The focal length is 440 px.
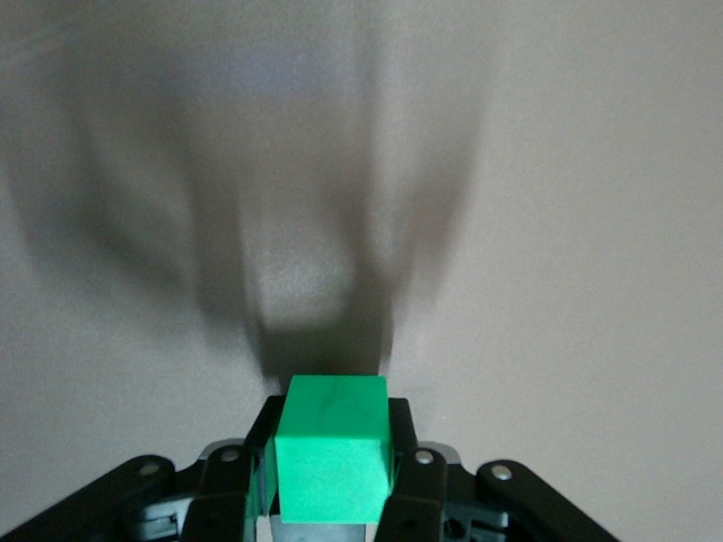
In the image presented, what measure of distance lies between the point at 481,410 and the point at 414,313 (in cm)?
6.1

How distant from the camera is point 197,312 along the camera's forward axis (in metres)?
0.157

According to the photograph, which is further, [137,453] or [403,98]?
[137,453]

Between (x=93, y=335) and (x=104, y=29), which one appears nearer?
(x=104, y=29)

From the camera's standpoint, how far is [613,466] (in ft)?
0.719

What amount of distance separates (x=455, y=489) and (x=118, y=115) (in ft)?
0.461

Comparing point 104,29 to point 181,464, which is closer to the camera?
point 104,29

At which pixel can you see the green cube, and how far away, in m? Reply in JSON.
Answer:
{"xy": [333, 448], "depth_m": 0.128}

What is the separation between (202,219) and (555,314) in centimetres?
13.4

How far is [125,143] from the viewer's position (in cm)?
13.1

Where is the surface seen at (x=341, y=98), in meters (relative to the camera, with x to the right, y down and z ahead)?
(-0.007, -0.053, 0.131)

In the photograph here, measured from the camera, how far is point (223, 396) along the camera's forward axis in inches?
6.77

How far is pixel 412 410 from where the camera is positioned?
0.612 feet

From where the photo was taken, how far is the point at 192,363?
6.48 inches

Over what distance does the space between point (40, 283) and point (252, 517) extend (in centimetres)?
10.7

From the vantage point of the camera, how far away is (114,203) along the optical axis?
13.8cm

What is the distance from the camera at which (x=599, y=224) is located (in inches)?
6.04

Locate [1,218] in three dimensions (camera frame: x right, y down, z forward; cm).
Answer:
(-11.4, -1.8, 13.7)
